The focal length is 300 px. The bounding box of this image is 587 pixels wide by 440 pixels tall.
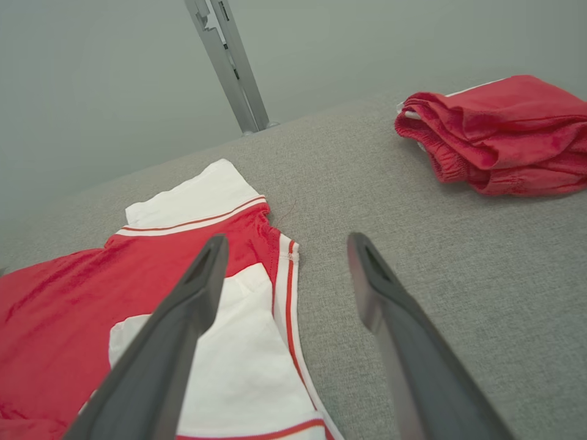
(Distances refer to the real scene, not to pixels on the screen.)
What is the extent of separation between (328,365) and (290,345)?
0.026 meters

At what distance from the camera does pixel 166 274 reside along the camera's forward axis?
0.846ft

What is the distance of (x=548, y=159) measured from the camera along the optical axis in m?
0.214

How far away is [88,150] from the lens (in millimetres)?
724

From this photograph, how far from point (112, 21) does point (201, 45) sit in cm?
17.4

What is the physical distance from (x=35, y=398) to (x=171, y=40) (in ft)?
2.071

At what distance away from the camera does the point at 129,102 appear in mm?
661

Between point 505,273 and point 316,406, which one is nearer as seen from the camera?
point 316,406

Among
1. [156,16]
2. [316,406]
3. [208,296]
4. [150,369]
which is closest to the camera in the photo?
[150,369]

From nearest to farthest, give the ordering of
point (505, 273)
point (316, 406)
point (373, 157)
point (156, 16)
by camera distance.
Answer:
point (316, 406) → point (505, 273) → point (373, 157) → point (156, 16)

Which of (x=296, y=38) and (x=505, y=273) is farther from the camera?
(x=296, y=38)

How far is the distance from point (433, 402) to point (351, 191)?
22.9 cm

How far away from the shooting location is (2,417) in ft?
0.625

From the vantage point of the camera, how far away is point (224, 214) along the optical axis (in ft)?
0.964

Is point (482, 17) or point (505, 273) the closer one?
point (505, 273)

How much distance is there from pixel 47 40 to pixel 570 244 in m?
0.853

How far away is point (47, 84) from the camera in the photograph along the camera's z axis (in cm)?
61.5

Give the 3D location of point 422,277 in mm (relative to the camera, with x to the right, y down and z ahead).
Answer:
(86, 39, 207)

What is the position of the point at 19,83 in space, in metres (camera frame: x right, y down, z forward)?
(-0.599, -0.301, 0.605)

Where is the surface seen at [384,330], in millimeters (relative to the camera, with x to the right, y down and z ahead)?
(22, 27, 76)

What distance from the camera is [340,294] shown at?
211 mm

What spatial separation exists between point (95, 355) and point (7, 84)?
731mm

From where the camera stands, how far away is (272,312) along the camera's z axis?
0.209 m
